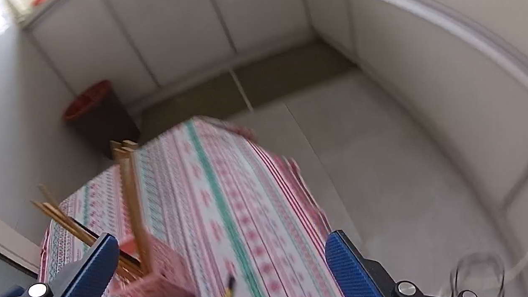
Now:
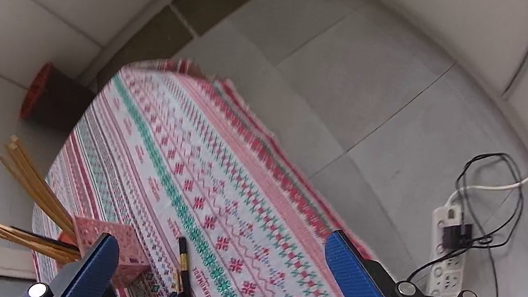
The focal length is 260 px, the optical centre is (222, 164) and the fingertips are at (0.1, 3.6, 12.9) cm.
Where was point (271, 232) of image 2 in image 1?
[319, 285]
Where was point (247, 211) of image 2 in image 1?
[301, 266]
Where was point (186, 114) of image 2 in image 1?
[258, 177]
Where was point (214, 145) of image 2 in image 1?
[281, 209]
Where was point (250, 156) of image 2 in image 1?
[310, 224]
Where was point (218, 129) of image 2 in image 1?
[286, 197]
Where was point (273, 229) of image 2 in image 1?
[322, 284]
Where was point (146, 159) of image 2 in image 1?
[211, 204]
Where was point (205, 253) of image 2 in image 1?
[256, 293]
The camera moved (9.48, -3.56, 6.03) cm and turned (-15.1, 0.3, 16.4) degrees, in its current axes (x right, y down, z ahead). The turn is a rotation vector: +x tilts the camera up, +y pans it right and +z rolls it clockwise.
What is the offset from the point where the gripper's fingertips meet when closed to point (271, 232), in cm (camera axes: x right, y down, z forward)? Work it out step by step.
Same point in image 1: (319, 285)
Lens distortion: too large to triangulate
Estimated depth ≈ 24.6 cm
Right of the camera ≈ 4.8 cm
Down from the camera ≈ 6.6 cm
From the fingertips = (right, down, depth) - fingertips = (4.8, 6.6, 24.6) - (0.1, 3.6, 12.9) = (4.7, 3.0, 11.7) cm
Between the fingers? no
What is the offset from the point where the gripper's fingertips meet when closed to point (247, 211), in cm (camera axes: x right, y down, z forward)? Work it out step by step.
Same point in image 1: (301, 266)
Lens distortion: too large to triangulate
Estimated depth ≈ 26.6 cm
Right of the camera = (x - centre x) * depth / focal length = (247 - 222) * 26.6 / 260 = 2.6 cm
Down from the camera = (y - centre y) * depth / focal length = (211 - 164) * 26.6 / 260 = 4.8 cm
From the fingertips = (right, down, depth) - fingertips = (2.6, 4.8, 26.6) - (0.1, 3.6, 12.9) = (2.5, 1.2, 13.7) cm
Between the fingers? no
